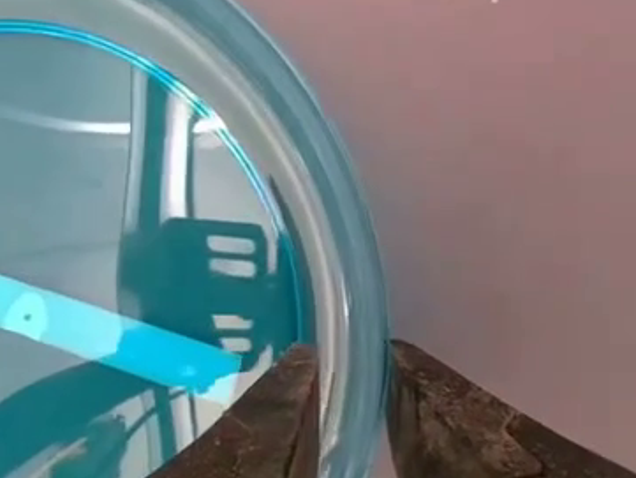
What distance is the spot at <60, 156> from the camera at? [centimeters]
~12.3 centimeters

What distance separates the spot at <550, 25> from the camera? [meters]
~0.107 meters

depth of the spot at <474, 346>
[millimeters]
~119 millimeters

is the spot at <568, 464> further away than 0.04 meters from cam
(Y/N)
Y

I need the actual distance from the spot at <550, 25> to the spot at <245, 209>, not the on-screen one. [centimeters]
~6.8 centimeters

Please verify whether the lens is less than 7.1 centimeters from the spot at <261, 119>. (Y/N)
N

